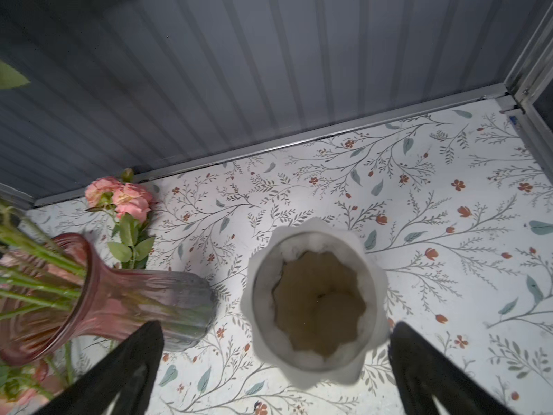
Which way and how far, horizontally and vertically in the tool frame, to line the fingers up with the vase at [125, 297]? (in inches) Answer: left by 5.9 inches, down by 3.8 inches
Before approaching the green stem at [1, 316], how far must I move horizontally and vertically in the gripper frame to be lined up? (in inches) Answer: left by 8.9 inches, down by 3.1 inches
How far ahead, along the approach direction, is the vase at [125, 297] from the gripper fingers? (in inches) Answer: 4.3 inches
